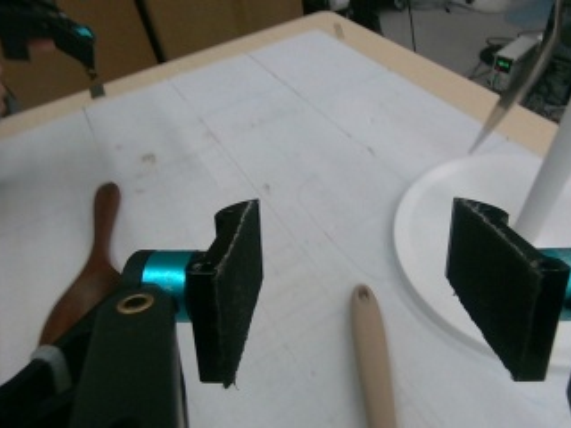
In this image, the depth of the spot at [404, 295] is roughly 29.1 centimetres.
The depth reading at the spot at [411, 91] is 48.2 centimetres.
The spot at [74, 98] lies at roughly 62.5 centimetres from the camera.
